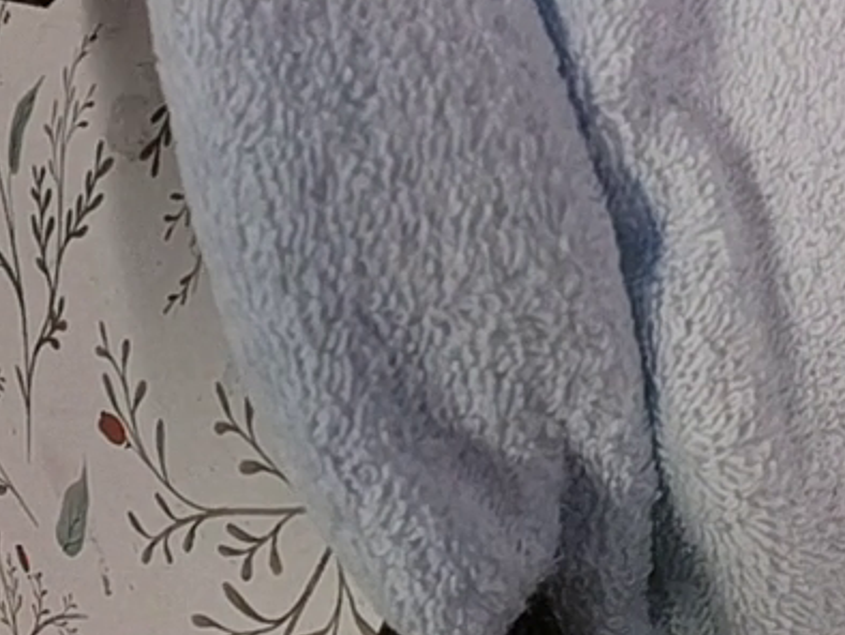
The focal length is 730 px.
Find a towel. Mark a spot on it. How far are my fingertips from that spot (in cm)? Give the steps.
Where the fingertips would meet: pixel (472, 615), depth ~ 9.3 cm
Towel: pixel (408, 241), depth ~ 8.7 cm
Ahead = object depth - fingertip depth = 8.7 - 9.3 = -0.6 cm
Right of the fingertips ~ -0.8 cm
Down from the fingertips ~ -5.2 cm
Distance = sqrt(ahead**2 + right**2 + down**2) = sqrt((-0.6)**2 + (-0.8)**2 + (-5.2)**2) = 5.3 cm
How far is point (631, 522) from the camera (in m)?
0.093
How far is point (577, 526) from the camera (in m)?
0.091
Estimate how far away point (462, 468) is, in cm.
8.4
